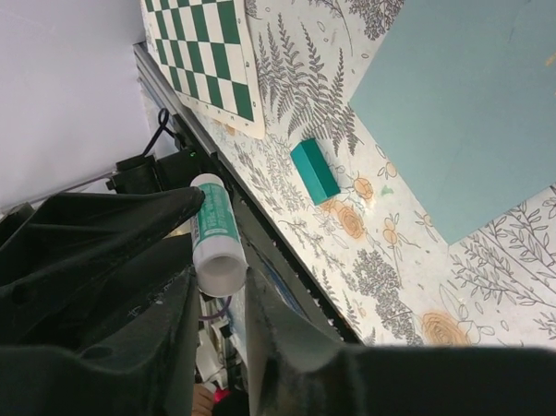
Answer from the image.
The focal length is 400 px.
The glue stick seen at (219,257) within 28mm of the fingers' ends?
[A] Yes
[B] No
A
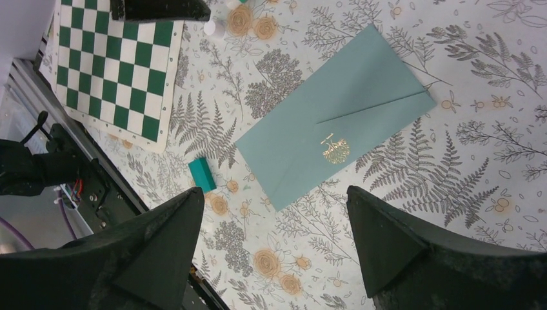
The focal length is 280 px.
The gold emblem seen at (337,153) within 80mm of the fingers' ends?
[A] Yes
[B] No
B
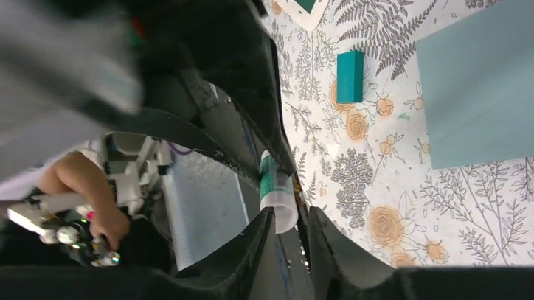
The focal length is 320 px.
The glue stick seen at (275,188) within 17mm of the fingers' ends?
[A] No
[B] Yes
A
